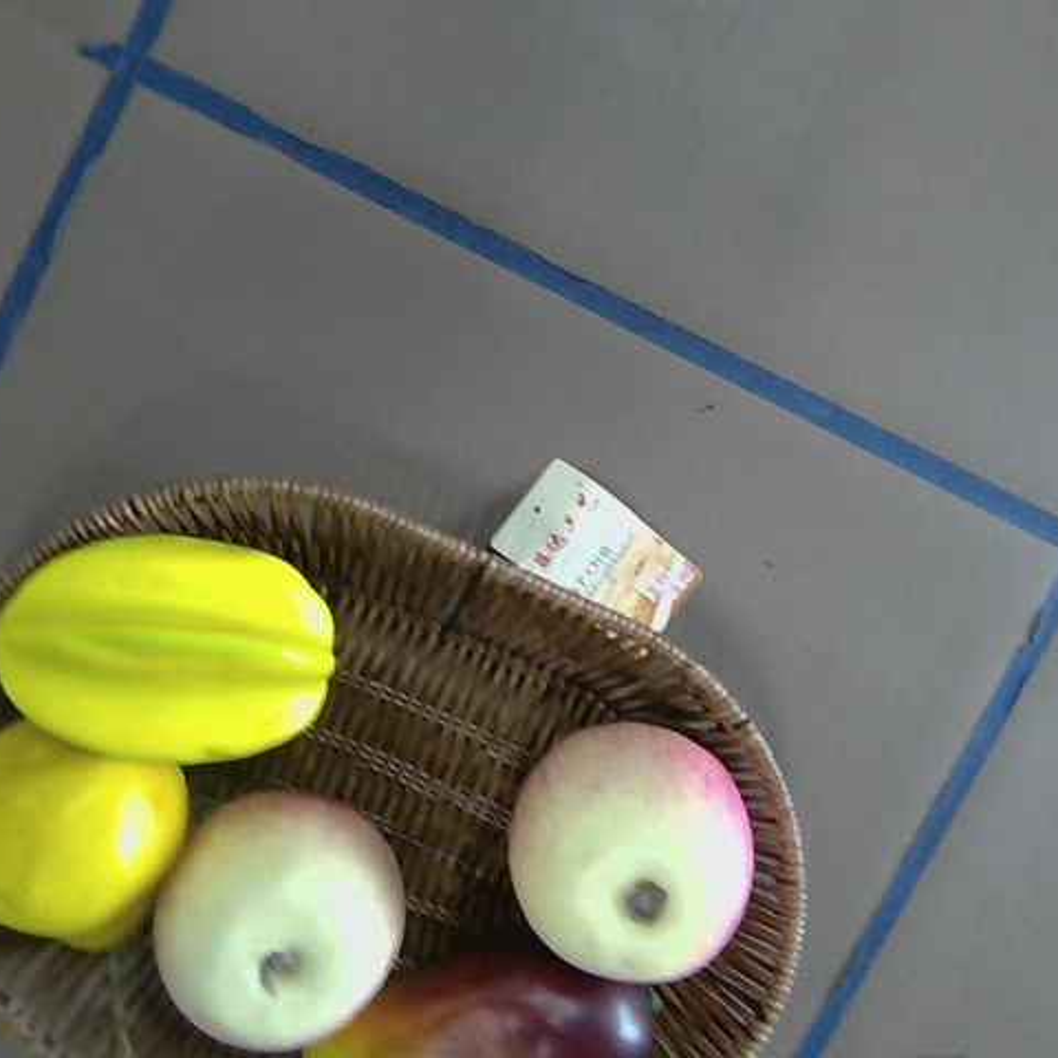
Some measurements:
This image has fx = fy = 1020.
To fit around the pink-white fruit located at [629, 836], the fingers should spread 7.7 centimetres.
The z-distance from the camera to the pink-white fruit located at [629, 836] is 31.2 centimetres.
